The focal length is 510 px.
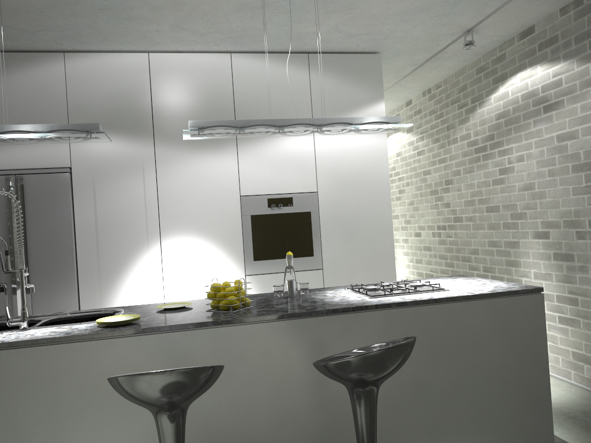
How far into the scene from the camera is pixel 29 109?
416 centimetres

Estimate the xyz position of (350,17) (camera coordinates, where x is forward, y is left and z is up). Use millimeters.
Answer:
(3931, -419, 1571)

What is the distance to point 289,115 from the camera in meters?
4.59

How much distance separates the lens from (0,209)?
4.06 meters

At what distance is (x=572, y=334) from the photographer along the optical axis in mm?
4119

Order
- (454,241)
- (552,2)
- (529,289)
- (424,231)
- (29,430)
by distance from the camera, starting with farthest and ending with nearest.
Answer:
1. (424,231)
2. (454,241)
3. (552,2)
4. (529,289)
5. (29,430)

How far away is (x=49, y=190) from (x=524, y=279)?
418 cm

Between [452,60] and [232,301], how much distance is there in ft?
12.2

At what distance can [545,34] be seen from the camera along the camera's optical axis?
4.20m

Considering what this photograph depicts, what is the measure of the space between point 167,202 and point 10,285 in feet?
4.54

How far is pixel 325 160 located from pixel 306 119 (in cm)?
134

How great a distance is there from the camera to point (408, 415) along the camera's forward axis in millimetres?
2740

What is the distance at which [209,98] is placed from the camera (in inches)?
175

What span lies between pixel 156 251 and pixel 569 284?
3.40m

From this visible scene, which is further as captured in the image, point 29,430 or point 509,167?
point 509,167

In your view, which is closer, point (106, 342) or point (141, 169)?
point (106, 342)

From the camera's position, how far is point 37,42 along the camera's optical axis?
4.02m

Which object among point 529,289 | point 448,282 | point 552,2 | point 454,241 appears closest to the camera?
point 529,289

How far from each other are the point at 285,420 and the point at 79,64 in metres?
3.32

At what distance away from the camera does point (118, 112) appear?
4.29 meters

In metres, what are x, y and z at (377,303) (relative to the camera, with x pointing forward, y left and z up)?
(2.75, -0.44, -0.44)

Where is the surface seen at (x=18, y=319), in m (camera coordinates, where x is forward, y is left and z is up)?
(2.66, 1.44, -0.51)

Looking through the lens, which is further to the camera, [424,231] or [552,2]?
[424,231]
